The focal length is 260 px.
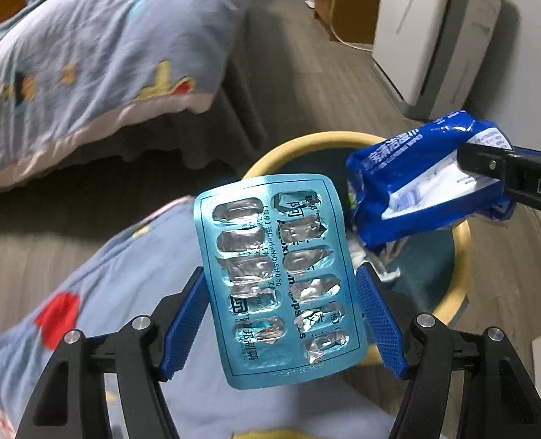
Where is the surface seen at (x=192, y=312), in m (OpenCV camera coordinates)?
(-0.030, 0.037, 0.094)

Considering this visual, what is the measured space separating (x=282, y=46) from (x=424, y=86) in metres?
0.718

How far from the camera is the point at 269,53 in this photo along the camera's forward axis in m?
0.979

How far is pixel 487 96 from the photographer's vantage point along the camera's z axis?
0.562 meters

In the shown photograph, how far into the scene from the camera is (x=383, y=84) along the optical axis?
32.37 inches

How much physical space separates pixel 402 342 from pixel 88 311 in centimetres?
30.5

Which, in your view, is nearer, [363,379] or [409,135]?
[409,135]

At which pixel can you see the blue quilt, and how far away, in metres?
(124, 264), 0.257 metres

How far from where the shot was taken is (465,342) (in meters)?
0.062

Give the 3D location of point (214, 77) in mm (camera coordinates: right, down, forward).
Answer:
(-62, -151, 245)

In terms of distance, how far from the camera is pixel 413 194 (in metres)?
0.160

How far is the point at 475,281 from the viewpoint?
0.441m

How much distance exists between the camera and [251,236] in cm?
11.4

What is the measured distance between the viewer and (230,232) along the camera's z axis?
4.52 inches

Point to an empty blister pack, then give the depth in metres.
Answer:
[279, 280], 0.110 metres

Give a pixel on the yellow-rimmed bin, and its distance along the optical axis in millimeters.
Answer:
[460, 264], 210 millimeters

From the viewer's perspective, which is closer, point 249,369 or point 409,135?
point 249,369

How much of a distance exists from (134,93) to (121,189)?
45.8cm

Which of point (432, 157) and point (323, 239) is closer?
point (323, 239)

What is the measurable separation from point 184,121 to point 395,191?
1.151 feet

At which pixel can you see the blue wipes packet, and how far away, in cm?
[420, 188], 15.7 cm
